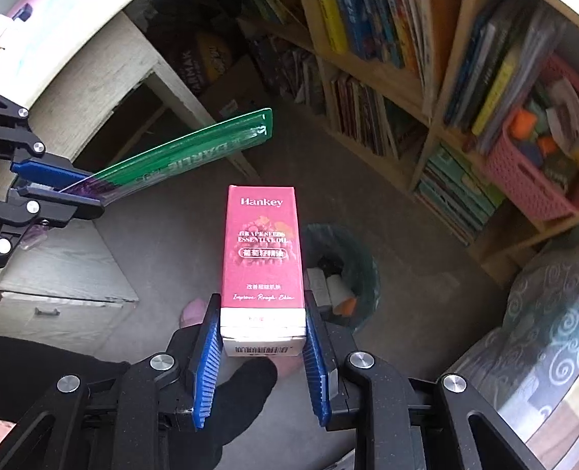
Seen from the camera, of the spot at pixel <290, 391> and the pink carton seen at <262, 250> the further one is the spot at pixel <290, 391>.
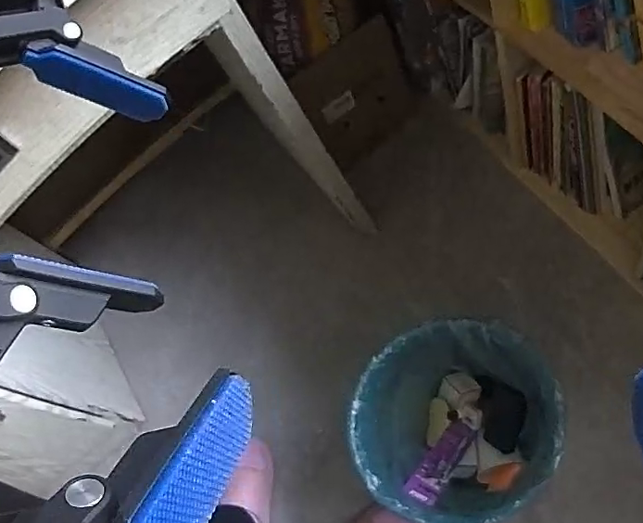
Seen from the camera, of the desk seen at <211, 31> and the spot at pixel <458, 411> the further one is the spot at pixel <458, 411>.
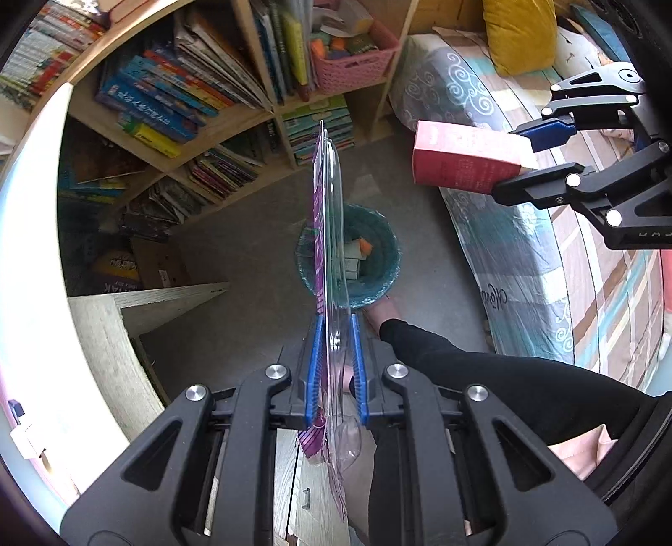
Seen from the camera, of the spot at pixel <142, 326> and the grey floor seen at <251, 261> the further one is the grey floor seen at <251, 261>.
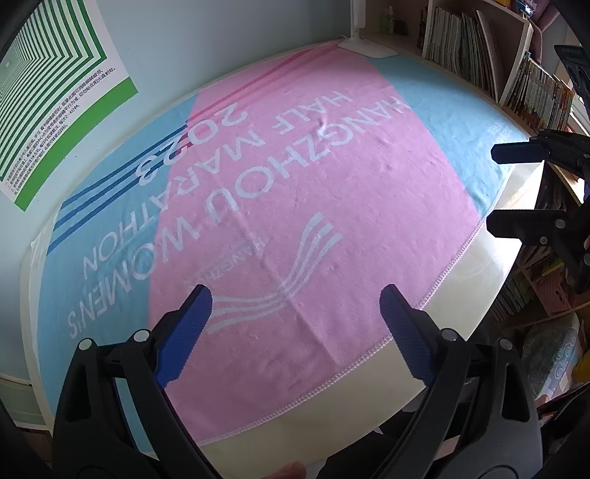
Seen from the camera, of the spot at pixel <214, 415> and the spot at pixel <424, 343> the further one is the spot at pixel <214, 415>.
